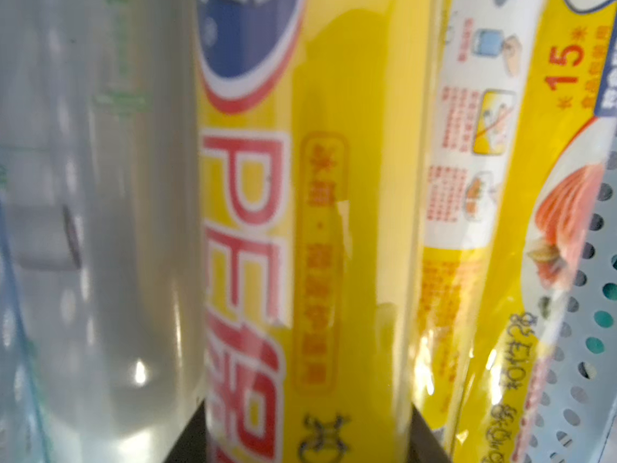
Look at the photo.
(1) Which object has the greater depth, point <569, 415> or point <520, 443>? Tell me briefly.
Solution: Point <569, 415> lies farther out.
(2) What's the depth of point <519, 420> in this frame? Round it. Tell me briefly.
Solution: Its depth is about 13 centimetres.
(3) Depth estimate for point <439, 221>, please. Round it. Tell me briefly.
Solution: 9 centimetres from the camera.
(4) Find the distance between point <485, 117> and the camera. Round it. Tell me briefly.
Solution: 8 centimetres from the camera.
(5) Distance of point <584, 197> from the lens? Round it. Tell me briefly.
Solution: It's roughly 11 centimetres from the lens.
